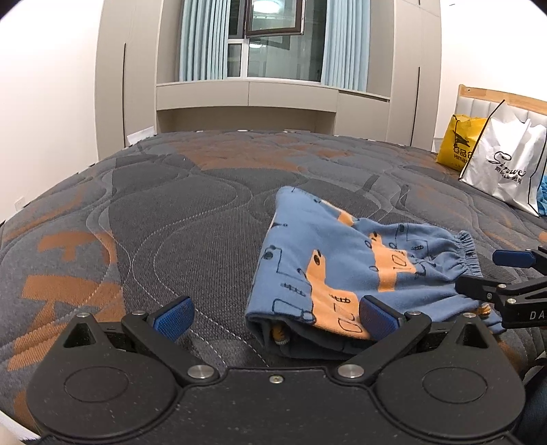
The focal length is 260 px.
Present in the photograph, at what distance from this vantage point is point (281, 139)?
41.03 inches

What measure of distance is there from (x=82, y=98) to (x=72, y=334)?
2.078m

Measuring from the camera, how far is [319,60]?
223.3 cm

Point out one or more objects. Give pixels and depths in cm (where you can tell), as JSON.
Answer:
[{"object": "curtained window", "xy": [274, 41]}, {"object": "white shopping bag", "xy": [506, 168]}, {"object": "yellow bag", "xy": [460, 144], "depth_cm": 79.5}, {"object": "dark quilted mattress", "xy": [171, 212], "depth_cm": 33.8}]

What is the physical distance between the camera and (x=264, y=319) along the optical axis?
12.8cm

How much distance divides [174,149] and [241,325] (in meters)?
0.782

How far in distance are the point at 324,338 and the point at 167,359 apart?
3.69 inches

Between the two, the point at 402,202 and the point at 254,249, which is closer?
the point at 254,249

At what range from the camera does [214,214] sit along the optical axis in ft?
1.113

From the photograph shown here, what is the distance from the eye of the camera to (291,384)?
0.057 metres

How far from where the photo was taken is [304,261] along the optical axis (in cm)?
17.4

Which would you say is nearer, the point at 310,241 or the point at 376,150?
the point at 310,241

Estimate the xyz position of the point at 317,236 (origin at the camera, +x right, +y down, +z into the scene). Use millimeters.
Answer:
(32, 1, 202)

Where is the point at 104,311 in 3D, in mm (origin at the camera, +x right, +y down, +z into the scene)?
(-136, 60, 159)

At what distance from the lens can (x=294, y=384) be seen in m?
0.057

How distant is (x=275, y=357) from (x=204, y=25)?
8.264 feet

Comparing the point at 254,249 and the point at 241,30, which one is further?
the point at 241,30

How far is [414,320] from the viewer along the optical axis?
85 mm
